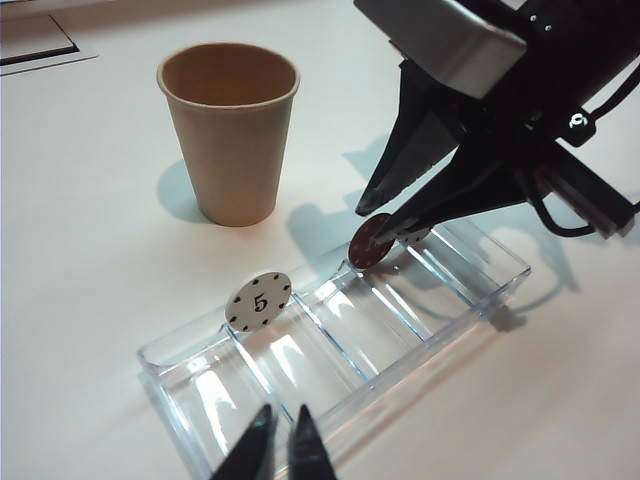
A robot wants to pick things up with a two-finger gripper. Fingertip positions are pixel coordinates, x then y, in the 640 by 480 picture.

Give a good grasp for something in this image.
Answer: [[301, 388], [363, 447]]

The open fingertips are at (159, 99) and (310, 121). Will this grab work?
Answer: Yes

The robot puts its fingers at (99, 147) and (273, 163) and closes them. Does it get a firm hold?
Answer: No

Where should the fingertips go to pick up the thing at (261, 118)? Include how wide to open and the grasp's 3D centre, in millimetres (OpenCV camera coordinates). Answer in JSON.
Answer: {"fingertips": [[150, 118], [309, 120]], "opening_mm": 90, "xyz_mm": [-56, -71, 264]}

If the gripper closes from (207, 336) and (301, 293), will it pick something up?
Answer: Yes

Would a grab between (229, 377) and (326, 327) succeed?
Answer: No

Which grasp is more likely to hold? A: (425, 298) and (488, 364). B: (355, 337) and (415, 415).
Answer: A

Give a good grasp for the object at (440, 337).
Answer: [[446, 306], [480, 341]]

